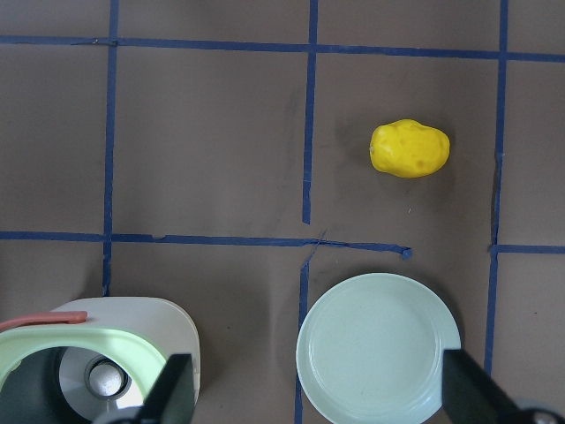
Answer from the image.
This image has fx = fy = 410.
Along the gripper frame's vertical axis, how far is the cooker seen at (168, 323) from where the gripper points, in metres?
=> down: 0.082
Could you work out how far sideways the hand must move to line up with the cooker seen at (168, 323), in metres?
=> left: 0.134
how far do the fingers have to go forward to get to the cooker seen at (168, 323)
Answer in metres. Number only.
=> 0.258
